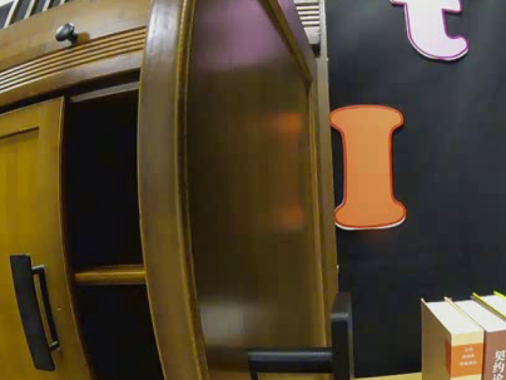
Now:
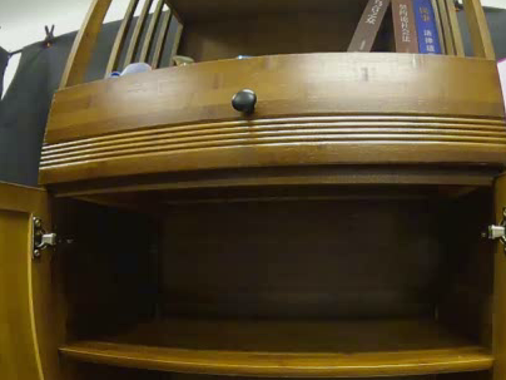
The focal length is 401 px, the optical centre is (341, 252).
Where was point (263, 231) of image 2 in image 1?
hidden
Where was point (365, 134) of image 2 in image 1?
hidden
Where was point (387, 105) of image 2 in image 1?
hidden
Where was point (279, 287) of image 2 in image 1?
hidden
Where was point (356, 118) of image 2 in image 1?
hidden
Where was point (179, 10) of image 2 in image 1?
out of view
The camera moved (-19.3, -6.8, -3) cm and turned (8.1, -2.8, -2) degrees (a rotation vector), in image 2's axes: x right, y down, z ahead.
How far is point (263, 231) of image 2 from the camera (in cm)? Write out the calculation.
In image 1: hidden, so can't triangulate
Depth by eye ≈ 83.8 cm
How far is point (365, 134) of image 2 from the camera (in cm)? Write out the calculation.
In image 1: hidden, so can't triangulate
Depth by eye ≈ 41.9 cm
